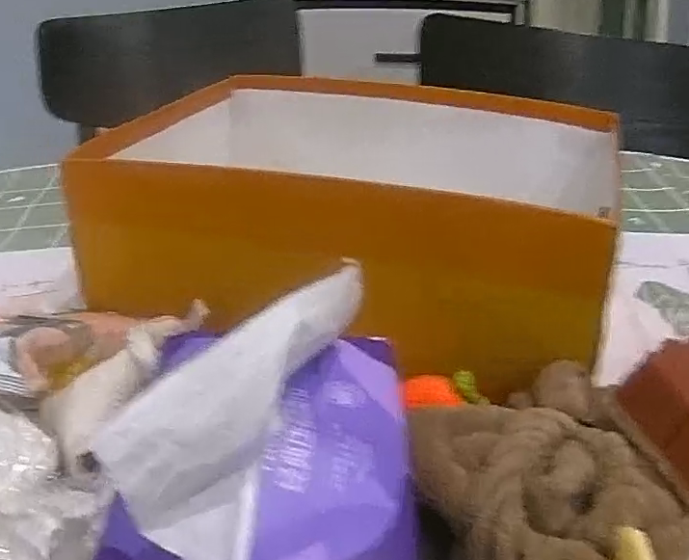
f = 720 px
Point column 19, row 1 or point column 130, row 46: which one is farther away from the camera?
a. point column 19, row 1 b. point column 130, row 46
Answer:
a
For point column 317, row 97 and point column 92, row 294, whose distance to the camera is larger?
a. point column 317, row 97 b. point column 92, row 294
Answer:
a
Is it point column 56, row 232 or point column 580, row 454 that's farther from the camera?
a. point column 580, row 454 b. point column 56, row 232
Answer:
b
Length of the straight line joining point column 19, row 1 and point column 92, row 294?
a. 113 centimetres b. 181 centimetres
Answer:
b
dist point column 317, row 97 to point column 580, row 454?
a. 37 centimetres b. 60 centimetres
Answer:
a
